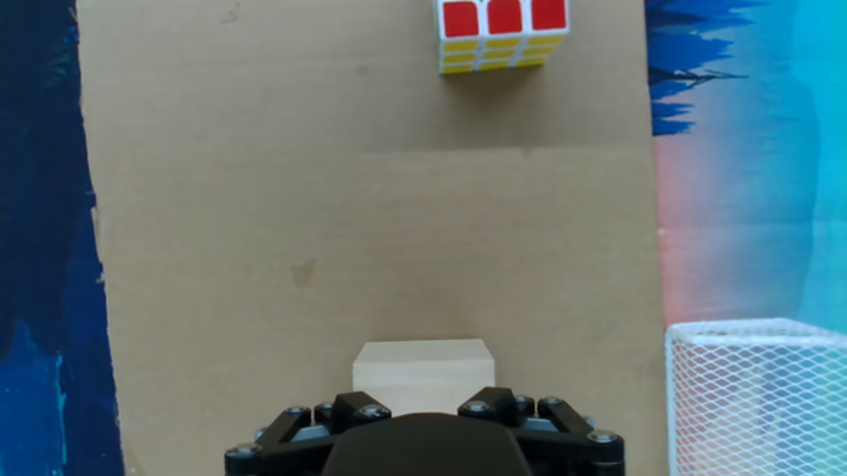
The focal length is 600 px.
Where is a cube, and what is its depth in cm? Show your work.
Position in the image: (498, 33)
Endpoints: (438, 37), (563, 37)
Span in pixels = 563 − 438 = 125 px
Real span ≈ 5.4 cm
Distance = focal length × real span ÷ span in pixels = 600 × 5.4 ÷ 125 = 25.9 cm
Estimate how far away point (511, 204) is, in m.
0.314
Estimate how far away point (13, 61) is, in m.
0.313
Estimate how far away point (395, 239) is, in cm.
31.4
